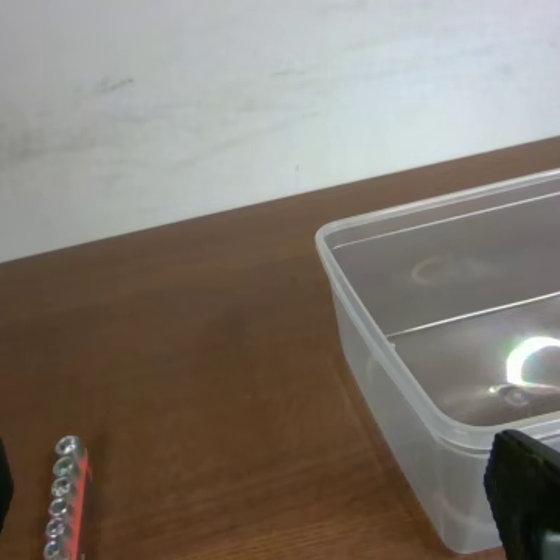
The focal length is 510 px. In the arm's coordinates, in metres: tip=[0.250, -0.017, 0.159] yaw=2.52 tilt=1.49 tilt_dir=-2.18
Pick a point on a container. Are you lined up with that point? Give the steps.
Container: pixel (542, 290)
Spot straight below the gripper: below the image
Offset right in the image ≈ 0.193 m
Offset up in the image ≈ 0.253 m
Image right, in the arm's axes = (cos(yaw), sin(yaw)) = (cos(2.52), sin(2.52)) = (-0.813, 0.582)
Image up, in the arm's axes = (-sin(yaw), cos(yaw)) = (-0.582, -0.813)
Move = offset right * image right + offset up * image up = 0.193 * (-0.813, 0.582) + 0.253 * (-0.582, -0.813) = (-0.304, -0.093) m
Goal = tip + move = (0.250, -0.017) + (-0.304, -0.093) = (-0.054, -0.110) m
Length of the move = sqrt((-0.304)^2 + (-0.093)^2) = 0.318 m
Lined up (within 0.02 m)? 0.318 >= 0.02, so no
